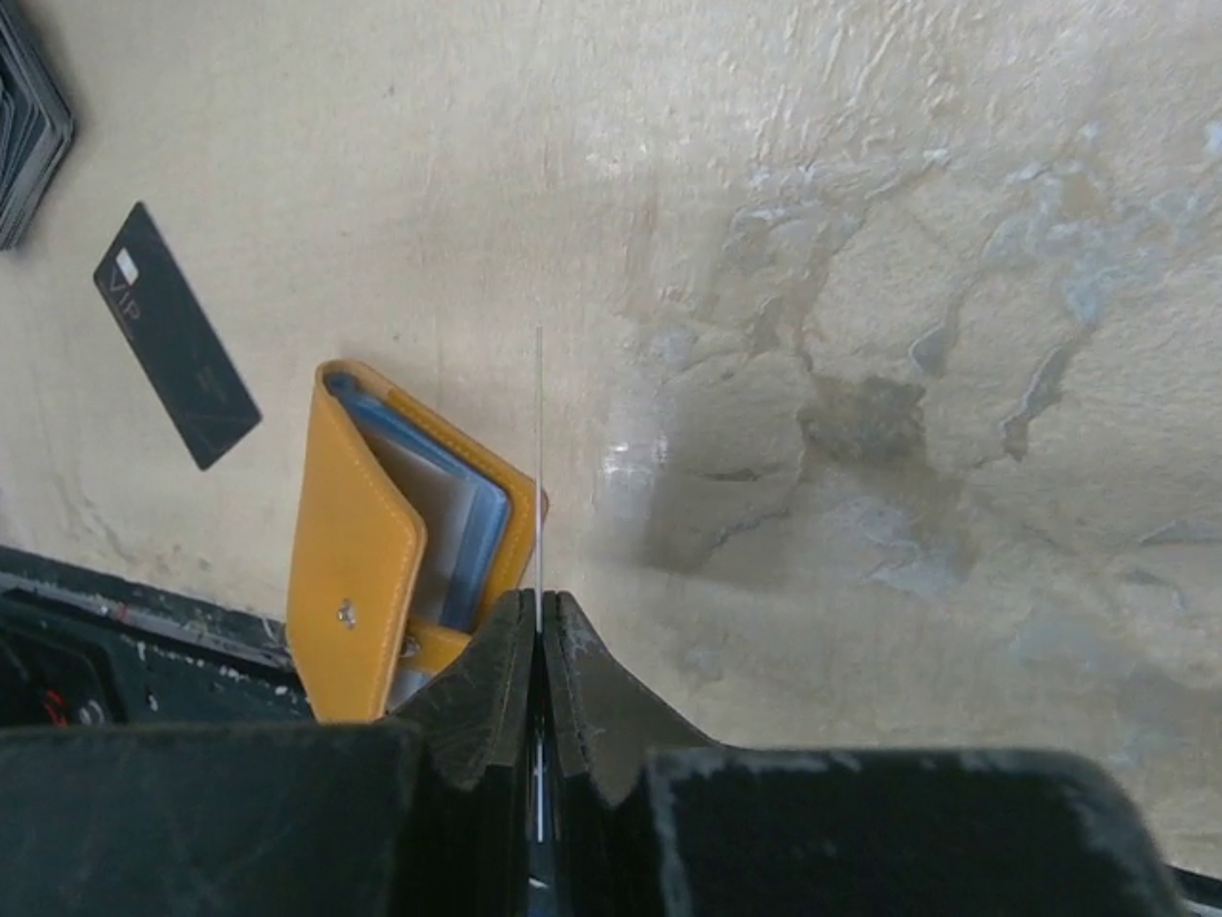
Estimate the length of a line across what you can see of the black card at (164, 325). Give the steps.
True span ≈ 8.5 cm
Endpoints: (116, 239), (232, 446)
Span in the image = √((232 − 116)² + (446 − 239)²) = 237 px
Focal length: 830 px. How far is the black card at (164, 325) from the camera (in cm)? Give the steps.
Depth = focal length × true span ÷ span in the image = 830 × 8.5 ÷ 237 = 29.8 cm
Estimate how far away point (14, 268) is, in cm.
34.7
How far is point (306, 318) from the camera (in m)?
0.250
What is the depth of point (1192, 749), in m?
0.151
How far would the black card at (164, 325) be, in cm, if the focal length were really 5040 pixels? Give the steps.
Depth = focal length × true span ÷ span in the image = 5040 × 8.5 ÷ 237 = 180.8 cm
